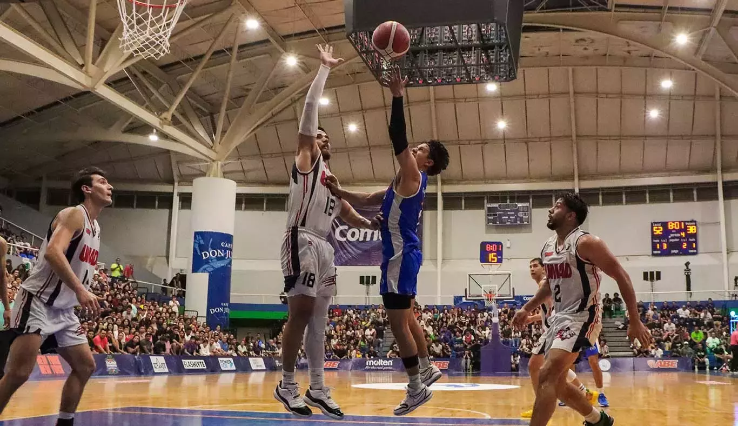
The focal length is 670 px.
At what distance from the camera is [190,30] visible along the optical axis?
2064 centimetres

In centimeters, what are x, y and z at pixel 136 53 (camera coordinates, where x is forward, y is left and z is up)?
(2009, 696, 476)

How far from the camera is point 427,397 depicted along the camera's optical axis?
573cm

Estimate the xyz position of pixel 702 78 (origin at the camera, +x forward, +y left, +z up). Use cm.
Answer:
(2873, -1428, 577)

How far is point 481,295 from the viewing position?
26500 millimetres

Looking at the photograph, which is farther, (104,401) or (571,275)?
(104,401)

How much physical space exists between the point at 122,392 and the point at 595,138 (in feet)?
87.6

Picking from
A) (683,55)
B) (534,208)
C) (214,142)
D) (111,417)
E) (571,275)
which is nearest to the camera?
(571,275)

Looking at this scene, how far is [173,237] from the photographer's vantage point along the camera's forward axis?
118 ft

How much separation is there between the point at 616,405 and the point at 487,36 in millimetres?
6177

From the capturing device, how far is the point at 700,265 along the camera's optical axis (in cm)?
3219

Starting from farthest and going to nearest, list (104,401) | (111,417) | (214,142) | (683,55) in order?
(214,142) > (683,55) > (104,401) > (111,417)

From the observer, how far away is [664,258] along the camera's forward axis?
108 feet

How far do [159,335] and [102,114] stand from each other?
13.1 m

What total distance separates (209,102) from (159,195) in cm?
817

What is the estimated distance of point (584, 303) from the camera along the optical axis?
5.60 m

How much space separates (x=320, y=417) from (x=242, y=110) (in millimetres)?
19911

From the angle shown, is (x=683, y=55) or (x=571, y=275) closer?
(x=571, y=275)

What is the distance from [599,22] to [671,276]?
15379mm

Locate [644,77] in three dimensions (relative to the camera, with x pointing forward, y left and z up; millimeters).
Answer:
(29141, -11974, 5875)

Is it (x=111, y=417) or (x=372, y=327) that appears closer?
(x=111, y=417)

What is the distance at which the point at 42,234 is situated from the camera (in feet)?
105

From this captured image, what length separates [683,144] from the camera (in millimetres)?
32062
